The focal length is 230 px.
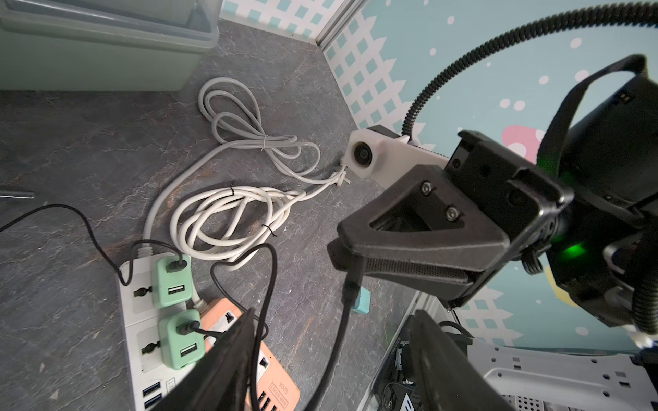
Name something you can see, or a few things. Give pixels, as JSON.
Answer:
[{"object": "black cable", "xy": [352, 281]}]

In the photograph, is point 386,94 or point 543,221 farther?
point 386,94

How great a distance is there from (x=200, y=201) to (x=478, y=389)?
338 millimetres

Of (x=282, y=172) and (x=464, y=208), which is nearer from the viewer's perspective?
(x=464, y=208)

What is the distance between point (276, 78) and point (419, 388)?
549 mm

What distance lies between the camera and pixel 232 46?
17.46 inches

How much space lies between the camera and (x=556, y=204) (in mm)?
108

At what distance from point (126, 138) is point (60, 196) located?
0.286 ft

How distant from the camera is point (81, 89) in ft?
0.84

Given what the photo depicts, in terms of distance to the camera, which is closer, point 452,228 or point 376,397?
point 452,228

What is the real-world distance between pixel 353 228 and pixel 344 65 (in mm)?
732

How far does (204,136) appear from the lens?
34.7cm

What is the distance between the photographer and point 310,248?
41.7 cm

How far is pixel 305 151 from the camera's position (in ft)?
1.61

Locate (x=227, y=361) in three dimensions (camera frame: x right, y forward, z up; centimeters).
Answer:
(-3.0, 6.5, -4.3)

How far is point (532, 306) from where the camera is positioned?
1.926 feet

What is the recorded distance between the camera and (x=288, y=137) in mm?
403

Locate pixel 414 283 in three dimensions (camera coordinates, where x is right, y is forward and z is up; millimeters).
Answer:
(45, 125, -43)
